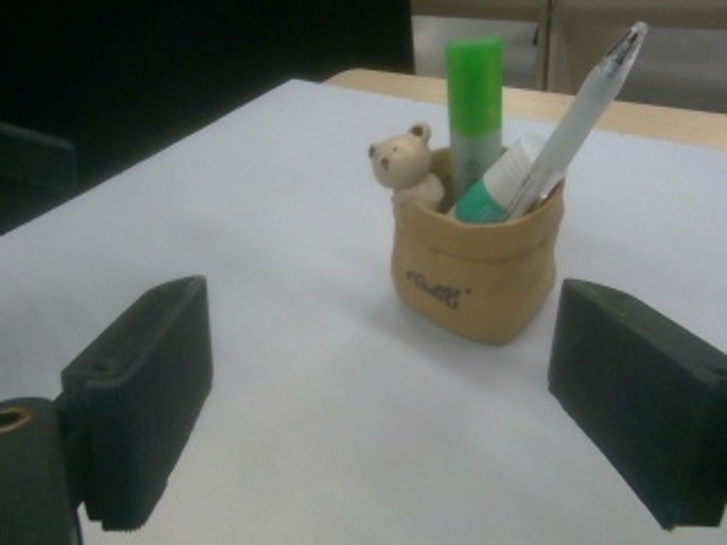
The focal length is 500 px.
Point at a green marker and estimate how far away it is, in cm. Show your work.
Position in the image: (473, 96)
Endpoints: (448, 121), (500, 119)
Apparent size = √((500 − 448)² + (121 − 119)²) = 52 px
Real size ≈ 2.4 cm
Depth = focal length × real size / apparent size = 500 × 2.4 / 52 = 23.1 cm
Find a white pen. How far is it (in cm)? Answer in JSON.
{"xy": [582, 112], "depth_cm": 17.3}
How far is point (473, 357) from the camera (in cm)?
24.9
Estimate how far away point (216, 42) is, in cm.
103.0
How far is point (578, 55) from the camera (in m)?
1.69
